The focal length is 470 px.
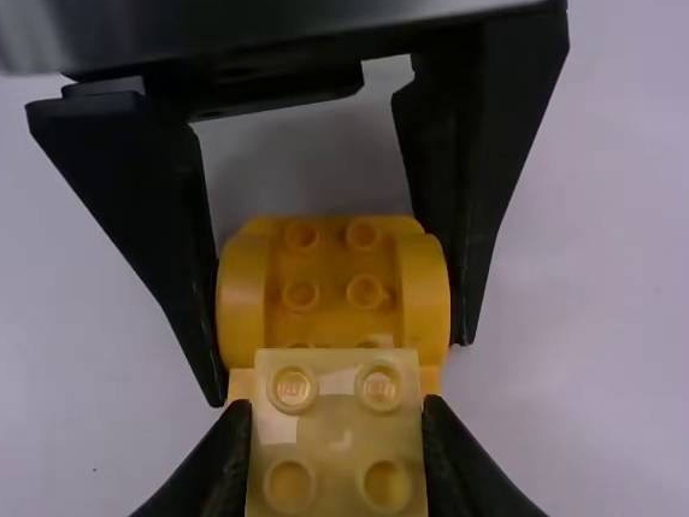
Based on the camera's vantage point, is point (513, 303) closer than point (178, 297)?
No

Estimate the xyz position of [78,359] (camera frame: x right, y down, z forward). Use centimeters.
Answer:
(-7.8, 3.0, 13.7)

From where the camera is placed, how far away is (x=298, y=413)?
9.0cm

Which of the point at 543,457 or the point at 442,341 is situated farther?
the point at 543,457

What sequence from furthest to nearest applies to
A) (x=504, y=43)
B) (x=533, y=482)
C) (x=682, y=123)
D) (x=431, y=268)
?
(x=682, y=123), (x=533, y=482), (x=431, y=268), (x=504, y=43)

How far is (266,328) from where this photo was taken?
0.329 feet

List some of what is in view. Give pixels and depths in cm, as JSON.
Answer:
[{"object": "pale yellow block", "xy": [341, 447], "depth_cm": 8.8}]

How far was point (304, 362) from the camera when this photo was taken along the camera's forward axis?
0.308 ft

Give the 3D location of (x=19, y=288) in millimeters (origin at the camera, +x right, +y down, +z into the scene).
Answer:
(-102, 9, 146)

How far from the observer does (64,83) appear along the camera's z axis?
179 mm

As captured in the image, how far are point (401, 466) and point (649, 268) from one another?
0.11m

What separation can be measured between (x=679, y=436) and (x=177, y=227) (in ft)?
0.46

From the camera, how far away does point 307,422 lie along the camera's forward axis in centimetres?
8.9

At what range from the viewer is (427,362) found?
103 millimetres

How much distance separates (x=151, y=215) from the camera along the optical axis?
89 millimetres

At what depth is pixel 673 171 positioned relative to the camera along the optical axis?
6.37 inches

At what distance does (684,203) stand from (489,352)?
86 millimetres

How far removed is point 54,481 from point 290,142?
0.12m
